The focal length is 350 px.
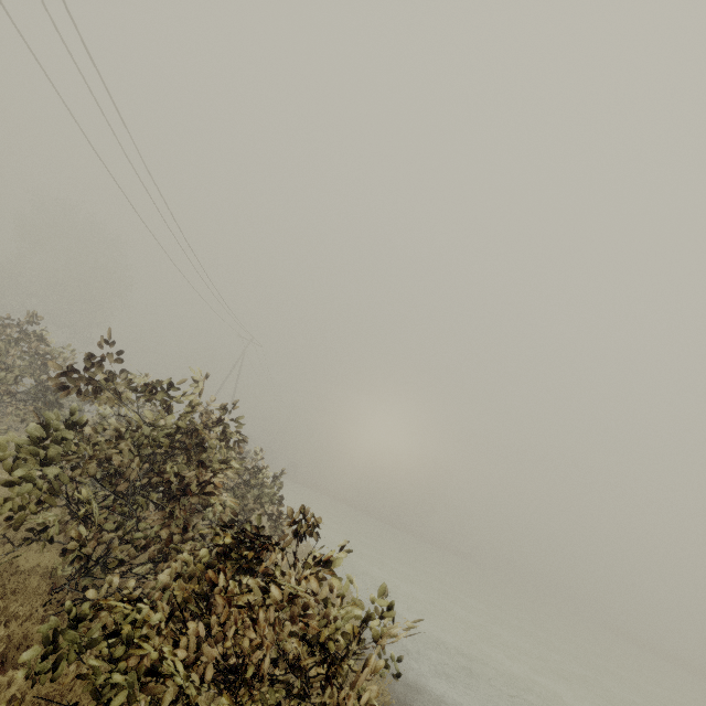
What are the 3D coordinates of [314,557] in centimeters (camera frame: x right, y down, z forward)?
(-32, 171, 296)

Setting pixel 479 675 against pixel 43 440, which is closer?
pixel 43 440

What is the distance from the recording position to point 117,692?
7.52 ft

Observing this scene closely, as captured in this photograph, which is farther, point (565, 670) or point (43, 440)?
point (565, 670)

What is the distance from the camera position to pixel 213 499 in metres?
4.60

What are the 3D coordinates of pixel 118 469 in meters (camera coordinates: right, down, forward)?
(-3.25, 1.61, 4.89)

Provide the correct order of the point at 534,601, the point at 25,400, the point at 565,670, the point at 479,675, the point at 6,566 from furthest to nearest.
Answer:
1. the point at 534,601
2. the point at 565,670
3. the point at 479,675
4. the point at 25,400
5. the point at 6,566

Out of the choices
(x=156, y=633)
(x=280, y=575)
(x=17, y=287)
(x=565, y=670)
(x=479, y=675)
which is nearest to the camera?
(x=156, y=633)

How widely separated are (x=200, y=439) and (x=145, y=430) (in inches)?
36.9

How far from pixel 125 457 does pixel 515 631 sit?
26736 mm

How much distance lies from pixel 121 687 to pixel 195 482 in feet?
8.96

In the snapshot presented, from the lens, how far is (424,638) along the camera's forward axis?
11.9m

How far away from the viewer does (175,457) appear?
5586 millimetres

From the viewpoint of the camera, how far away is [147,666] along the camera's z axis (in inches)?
91.0

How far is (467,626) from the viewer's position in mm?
16750

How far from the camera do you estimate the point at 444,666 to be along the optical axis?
33.3 feet

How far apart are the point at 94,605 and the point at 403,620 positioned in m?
13.3

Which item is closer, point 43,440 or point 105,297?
point 43,440

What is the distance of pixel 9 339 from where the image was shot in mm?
8516
